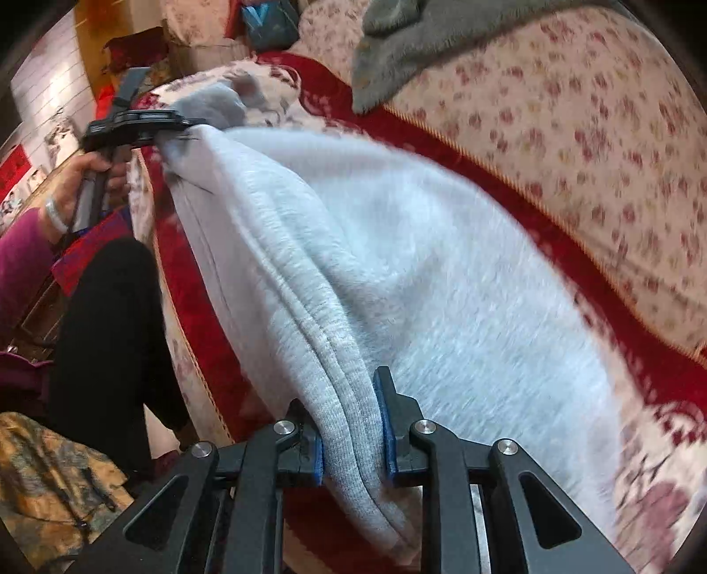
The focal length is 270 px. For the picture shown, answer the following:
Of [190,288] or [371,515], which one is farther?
[190,288]

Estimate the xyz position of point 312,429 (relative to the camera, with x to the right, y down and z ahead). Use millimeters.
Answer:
(-12, 40, 77)

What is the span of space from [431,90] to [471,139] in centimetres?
14.2

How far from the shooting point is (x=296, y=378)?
8.4cm

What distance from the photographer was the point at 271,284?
94mm

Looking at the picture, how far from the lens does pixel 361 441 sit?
77 millimetres

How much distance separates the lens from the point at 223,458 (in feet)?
0.200

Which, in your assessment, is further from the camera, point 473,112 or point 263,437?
point 473,112

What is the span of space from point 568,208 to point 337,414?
0.462 meters

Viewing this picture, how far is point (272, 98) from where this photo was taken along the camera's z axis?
46.7cm

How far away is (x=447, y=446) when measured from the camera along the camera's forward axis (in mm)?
64

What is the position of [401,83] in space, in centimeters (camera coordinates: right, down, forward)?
(10.4, -44.5, 41.0)

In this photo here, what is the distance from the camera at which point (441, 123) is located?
0.409 m

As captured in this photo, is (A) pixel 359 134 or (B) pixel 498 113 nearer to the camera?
(B) pixel 498 113

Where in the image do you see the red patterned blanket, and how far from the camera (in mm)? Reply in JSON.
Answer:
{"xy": [553, 252], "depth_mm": 322}

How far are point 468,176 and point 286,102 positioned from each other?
43.5cm

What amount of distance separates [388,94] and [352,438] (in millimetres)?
591

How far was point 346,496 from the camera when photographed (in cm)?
7.1
